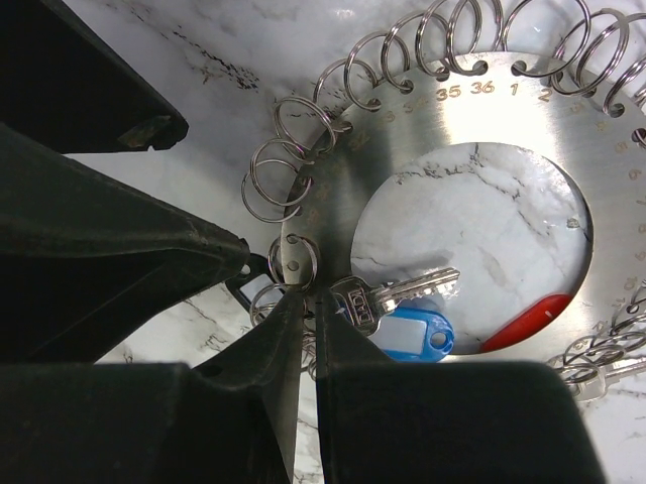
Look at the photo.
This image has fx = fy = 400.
The depth offset of pixel (356,254) relative to pixel (497,124) is 29 mm.
The camera sees pixel (279,328) at a depth of 102 mm.
Pixel (273,450) appears at a camera distance of 77 mm.
The picture puts pixel (388,257) at a depth of 156 mm.
From the viewpoint of this photo, pixel (77,356) is 85 mm away.
Seen from the camera, pixel (576,127) lies at a depth of 125 mm.
